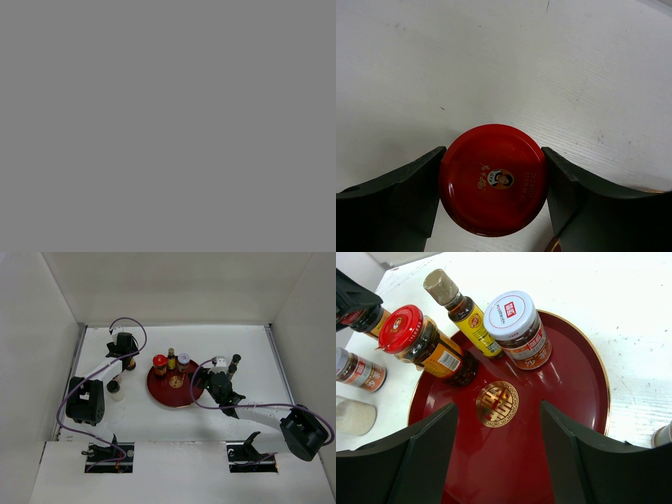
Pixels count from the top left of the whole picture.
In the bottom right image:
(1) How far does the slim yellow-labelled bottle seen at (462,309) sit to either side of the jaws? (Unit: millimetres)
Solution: 44 millimetres left
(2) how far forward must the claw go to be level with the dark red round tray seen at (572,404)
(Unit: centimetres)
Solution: About 6.1 centimetres
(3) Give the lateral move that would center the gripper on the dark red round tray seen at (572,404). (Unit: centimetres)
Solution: 9.0 centimetres right
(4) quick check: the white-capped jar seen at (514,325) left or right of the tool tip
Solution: Right
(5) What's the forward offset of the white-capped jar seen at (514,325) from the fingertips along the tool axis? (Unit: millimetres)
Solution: About 104 millimetres
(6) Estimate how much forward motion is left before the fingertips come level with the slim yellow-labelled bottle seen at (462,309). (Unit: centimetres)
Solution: About 14.0 centimetres
